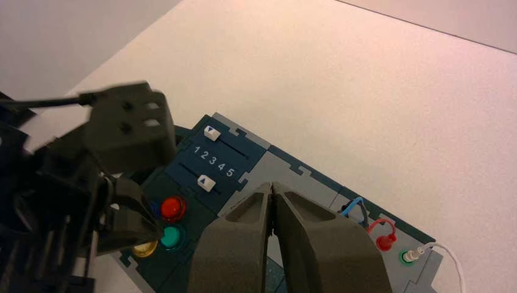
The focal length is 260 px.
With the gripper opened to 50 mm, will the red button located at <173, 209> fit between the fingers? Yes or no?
Yes
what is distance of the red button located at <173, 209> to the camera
It's about 11.9 in away.
